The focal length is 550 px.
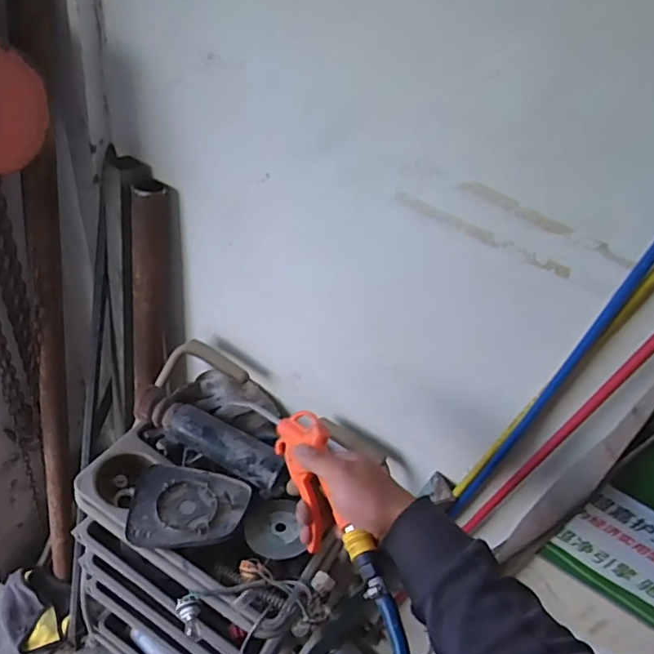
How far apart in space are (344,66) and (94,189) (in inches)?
16.84

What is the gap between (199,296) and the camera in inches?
33.54

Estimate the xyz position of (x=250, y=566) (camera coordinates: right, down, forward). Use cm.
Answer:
(-10.5, 32.7, 69.9)

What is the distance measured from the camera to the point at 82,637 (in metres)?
1.179

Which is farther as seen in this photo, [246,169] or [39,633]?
[39,633]

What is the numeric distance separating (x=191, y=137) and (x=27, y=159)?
0.201 meters

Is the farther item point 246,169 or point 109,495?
point 109,495

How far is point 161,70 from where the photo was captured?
68.3 centimetres

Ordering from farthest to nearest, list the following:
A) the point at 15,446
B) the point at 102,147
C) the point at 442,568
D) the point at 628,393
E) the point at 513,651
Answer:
the point at 15,446 → the point at 102,147 → the point at 628,393 → the point at 442,568 → the point at 513,651

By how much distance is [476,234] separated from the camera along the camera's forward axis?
0.580m

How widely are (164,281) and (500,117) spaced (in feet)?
1.749

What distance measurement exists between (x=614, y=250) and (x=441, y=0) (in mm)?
257

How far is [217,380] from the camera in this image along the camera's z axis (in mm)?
875

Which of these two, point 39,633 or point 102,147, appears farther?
point 39,633

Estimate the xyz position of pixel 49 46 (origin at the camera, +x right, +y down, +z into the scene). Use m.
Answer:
(-0.340, -0.335, 0.684)

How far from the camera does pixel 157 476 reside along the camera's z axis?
2.478 ft

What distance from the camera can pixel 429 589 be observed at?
1.400 ft

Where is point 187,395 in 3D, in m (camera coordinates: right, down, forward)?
(-0.233, 0.116, 0.878)

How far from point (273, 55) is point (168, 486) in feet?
1.816

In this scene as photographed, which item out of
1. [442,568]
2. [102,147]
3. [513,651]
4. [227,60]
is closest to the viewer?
[513,651]

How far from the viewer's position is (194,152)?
2.353ft

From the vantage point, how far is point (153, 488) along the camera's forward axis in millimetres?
740

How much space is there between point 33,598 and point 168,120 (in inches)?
45.23
